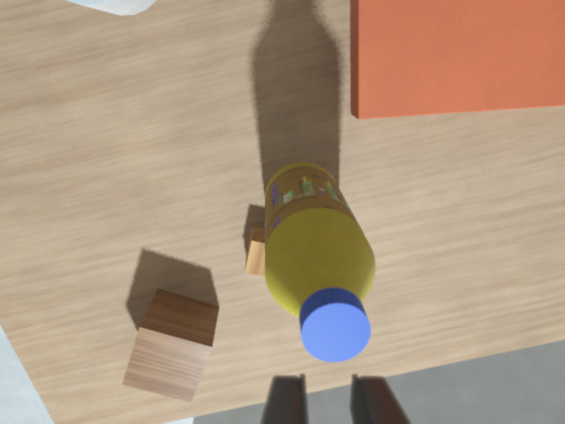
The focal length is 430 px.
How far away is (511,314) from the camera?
0.404 m

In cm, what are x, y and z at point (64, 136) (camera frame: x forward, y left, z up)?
(33.2, 16.8, 5.8)

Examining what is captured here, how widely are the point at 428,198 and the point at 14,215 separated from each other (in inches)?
13.51

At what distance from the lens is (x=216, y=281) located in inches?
14.98

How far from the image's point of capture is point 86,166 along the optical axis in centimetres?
34.1

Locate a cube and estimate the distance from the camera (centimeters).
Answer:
[172,345], 33.3 centimeters

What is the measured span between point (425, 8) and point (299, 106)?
108mm

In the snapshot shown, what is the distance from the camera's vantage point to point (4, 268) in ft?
1.209

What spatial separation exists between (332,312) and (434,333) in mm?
270

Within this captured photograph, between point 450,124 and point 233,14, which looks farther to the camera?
point 450,124

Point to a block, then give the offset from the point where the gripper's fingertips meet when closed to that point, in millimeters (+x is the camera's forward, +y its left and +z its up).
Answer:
(256, 253), offset (250, 30, 5)

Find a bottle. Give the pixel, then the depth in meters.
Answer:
(318, 261), 0.207 meters

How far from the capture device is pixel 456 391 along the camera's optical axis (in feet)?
2.515

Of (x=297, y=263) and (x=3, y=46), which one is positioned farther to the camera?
(x=3, y=46)

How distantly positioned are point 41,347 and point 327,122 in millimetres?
330

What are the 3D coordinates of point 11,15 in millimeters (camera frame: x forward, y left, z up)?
(302, 191, 138)

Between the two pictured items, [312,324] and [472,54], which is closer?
[312,324]

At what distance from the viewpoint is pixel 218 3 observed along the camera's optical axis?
30.4 centimetres

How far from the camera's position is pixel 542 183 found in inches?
14.17

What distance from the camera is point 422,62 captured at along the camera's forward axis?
0.963 ft
